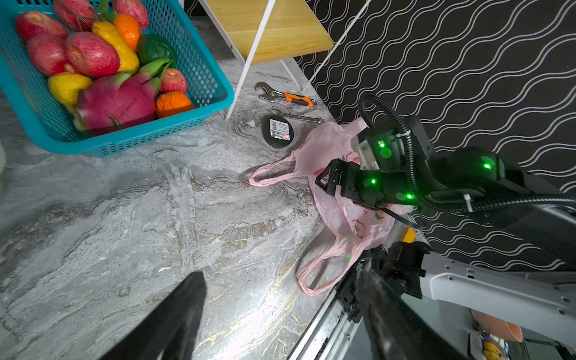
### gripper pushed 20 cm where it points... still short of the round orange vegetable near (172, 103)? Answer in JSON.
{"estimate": true}

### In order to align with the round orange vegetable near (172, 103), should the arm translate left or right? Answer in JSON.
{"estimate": "left"}

